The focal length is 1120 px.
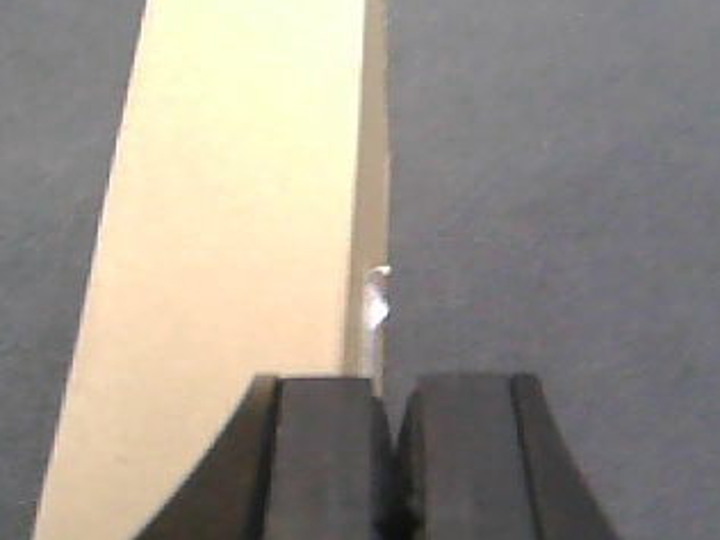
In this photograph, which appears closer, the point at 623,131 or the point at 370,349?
the point at 370,349

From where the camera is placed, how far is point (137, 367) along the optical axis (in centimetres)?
17.8

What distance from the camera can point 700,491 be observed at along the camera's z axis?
0.372 metres

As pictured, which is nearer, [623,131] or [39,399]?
[39,399]

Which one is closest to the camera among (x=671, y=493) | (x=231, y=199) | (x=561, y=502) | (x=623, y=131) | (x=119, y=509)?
(x=561, y=502)

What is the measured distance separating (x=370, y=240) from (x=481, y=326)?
17.5cm

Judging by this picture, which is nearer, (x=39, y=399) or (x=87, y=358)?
(x=87, y=358)

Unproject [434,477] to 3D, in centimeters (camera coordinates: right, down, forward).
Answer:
(0.6, 1.8, 9.9)

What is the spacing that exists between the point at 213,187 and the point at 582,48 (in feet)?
0.972

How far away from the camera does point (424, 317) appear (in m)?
0.395

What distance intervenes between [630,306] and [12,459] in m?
0.213

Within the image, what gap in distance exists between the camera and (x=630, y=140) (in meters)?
0.434

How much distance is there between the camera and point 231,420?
0.367 feet

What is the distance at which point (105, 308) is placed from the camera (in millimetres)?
183

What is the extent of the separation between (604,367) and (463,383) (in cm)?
29.0

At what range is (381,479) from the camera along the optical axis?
0.334 ft

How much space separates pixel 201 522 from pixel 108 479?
8.0 cm

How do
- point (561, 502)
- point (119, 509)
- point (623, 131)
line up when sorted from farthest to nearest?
point (623, 131) → point (119, 509) → point (561, 502)

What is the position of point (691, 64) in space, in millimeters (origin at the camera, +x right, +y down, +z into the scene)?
(136, -84, 453)

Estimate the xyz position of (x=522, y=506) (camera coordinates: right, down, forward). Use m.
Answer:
(0.014, 0.019, 0.096)

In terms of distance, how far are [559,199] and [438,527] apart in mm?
338

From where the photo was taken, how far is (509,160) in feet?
1.406

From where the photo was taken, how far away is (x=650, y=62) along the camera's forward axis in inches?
17.83
